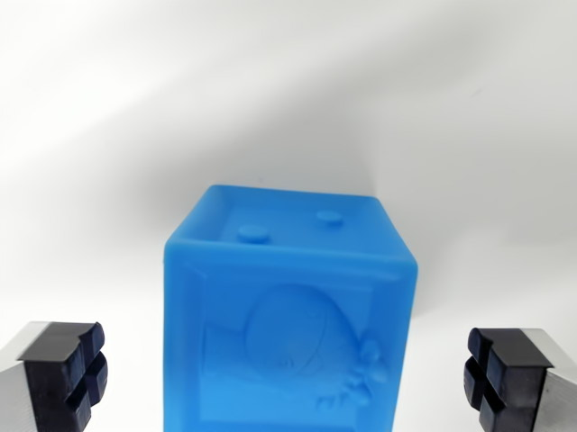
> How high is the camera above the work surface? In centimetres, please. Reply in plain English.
It's 14.1 cm up.
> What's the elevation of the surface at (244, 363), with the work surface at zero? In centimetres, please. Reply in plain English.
Its height is 5.2 cm.
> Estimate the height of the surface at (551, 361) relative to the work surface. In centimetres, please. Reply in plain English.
It's 6.1 cm up.
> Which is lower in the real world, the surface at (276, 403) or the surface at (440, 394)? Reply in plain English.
The surface at (440, 394) is lower.
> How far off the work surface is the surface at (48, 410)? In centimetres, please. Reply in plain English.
It's 6.5 cm up.
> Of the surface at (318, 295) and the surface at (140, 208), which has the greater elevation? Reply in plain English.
It's the surface at (318, 295).
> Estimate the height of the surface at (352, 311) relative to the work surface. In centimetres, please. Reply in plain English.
It's 5.2 cm up.
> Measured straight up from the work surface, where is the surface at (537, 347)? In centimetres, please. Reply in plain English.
It's 5.6 cm up.
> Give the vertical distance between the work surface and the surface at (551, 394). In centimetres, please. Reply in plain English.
It's 6.6 cm up.
